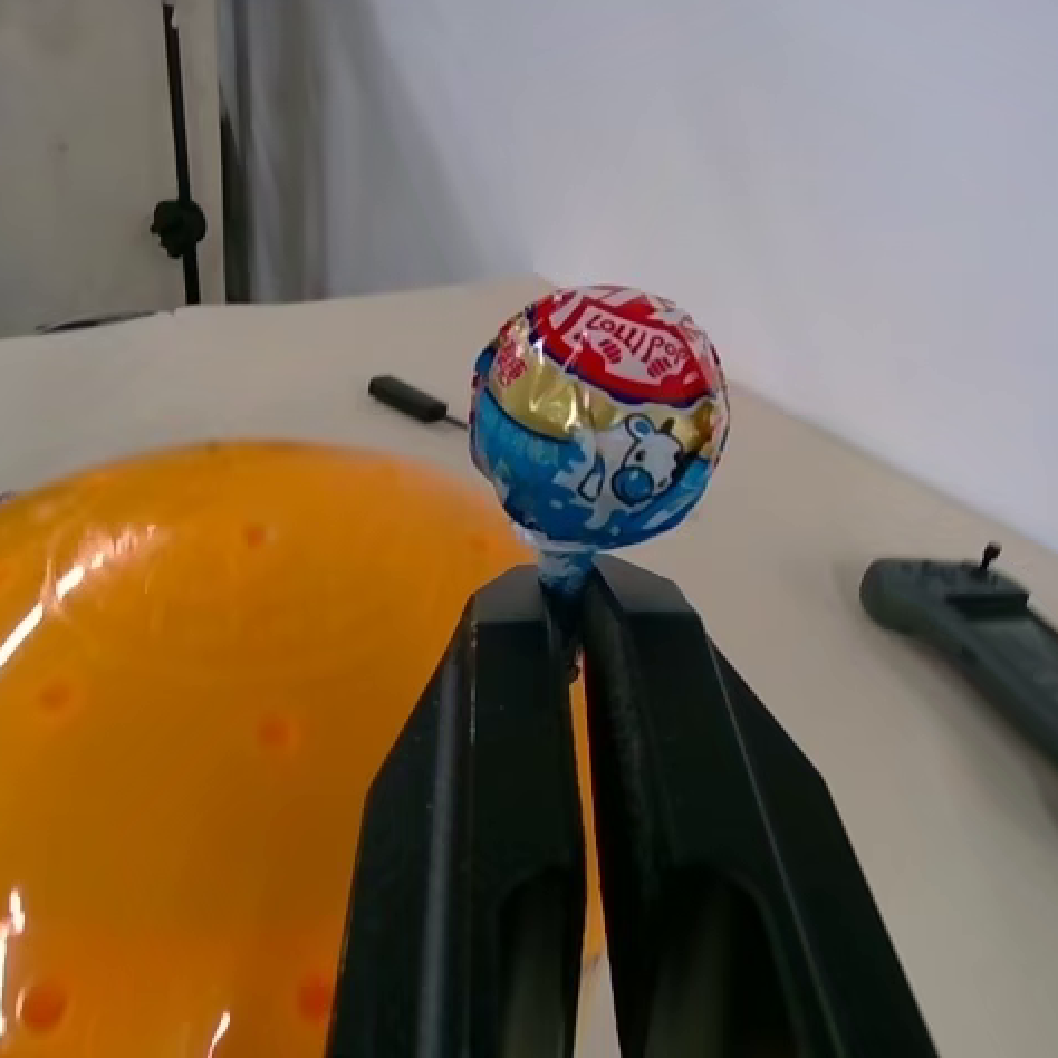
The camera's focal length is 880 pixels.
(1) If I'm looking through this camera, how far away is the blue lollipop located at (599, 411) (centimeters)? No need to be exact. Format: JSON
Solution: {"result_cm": 8}
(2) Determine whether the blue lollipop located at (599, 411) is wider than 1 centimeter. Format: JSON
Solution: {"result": true}
